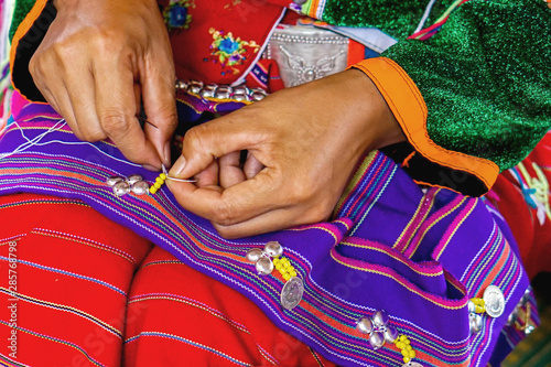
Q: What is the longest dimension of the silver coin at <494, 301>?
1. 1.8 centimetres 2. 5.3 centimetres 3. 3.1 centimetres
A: 1
